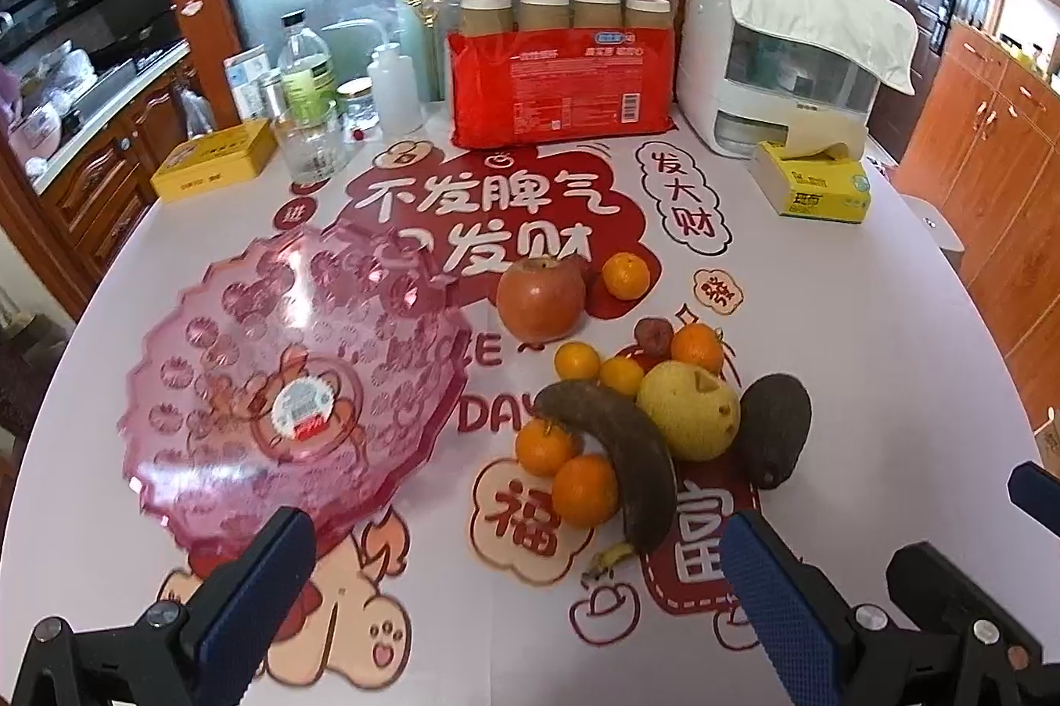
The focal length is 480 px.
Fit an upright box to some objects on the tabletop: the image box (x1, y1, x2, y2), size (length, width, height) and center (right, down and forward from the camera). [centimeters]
1. orange tangerine: [552, 453, 619, 529], [4.0, 4.0, 3.7], [3.3, 9.1, 29.1] cm
2. yellow pear: [637, 360, 741, 462], [6.7, 5.3, 5.7], [10.4, 4.5, 31.1] cm
3. dark green avocado: [734, 374, 812, 489], [7.3, 5.4, 5.0], [16.7, 5.7, 30.7] cm
4. orange tangerine: [515, 418, 580, 478], [3.4, 3.4, 3.3], [0.9, 6.5, 31.2] cm
5. red apple: [495, 256, 586, 344], [6.3, 5.2, 5.4], [0.7, -3.6, 37.1] cm
6. orange tangerine: [602, 252, 652, 301], [3.9, 2.9, 3.4], [8.2, -6.0, 40.1] cm

